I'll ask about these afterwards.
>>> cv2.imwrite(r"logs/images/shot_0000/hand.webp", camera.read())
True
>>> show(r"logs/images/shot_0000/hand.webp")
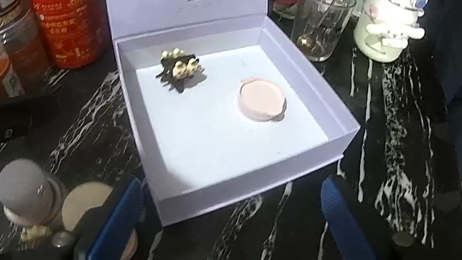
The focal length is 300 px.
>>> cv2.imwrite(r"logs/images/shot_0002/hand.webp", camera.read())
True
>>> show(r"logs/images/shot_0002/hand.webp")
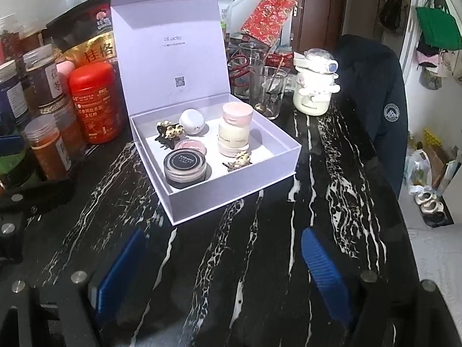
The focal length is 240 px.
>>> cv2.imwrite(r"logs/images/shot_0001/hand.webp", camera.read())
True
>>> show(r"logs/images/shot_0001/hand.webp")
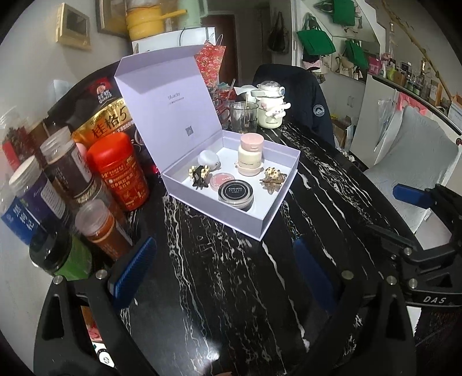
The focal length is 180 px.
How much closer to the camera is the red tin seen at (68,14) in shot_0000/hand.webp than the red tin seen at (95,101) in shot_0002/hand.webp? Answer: 6.1 centimetres
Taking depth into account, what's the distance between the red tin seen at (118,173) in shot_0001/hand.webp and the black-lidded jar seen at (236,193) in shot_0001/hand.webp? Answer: 22.7 centimetres
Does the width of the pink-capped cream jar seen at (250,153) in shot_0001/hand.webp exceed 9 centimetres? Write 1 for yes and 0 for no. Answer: 0
